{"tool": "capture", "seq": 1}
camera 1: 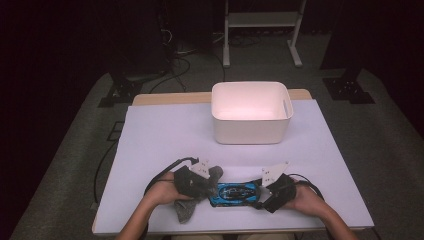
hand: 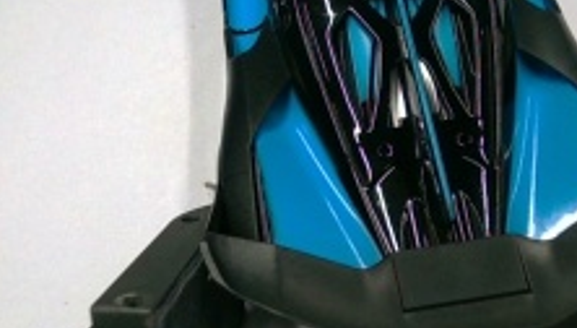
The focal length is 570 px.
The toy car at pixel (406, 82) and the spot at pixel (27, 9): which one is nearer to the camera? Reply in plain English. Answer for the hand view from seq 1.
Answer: Comparing the toy car at pixel (406, 82) with the spot at pixel (27, 9), the nearer to the camera is the toy car at pixel (406, 82).
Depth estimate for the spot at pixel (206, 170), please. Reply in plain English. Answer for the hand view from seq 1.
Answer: The range from the camera to the spot at pixel (206, 170) is 4.8 inches.
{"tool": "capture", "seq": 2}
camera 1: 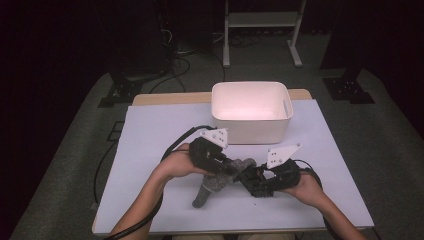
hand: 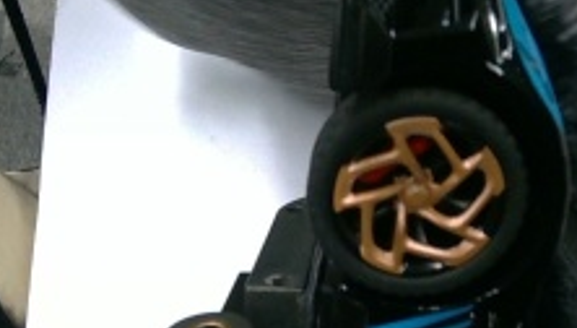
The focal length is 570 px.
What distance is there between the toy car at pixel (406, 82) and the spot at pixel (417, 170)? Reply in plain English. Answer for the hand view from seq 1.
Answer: The actual distance between the toy car at pixel (406, 82) and the spot at pixel (417, 170) is close to 0.5 inches.
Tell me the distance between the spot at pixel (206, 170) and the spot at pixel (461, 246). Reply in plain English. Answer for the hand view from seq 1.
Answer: The straight-line distance between the spot at pixel (206, 170) and the spot at pixel (461, 246) is 2.7 inches.
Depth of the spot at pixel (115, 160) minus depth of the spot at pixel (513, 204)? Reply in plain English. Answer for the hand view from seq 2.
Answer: Seen from the camera, the spot at pixel (115, 160) lies further off than the spot at pixel (513, 204) by about 6.6 inches.
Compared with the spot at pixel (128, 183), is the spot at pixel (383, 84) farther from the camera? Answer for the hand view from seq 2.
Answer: no
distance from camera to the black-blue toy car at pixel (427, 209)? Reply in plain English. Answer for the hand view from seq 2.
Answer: The z-distance from the camera to the black-blue toy car at pixel (427, 209) is 2.6 inches.
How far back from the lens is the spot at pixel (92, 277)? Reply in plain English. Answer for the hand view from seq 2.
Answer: Seen from the camera, the spot at pixel (92, 277) lies at a depth of 8.0 inches.
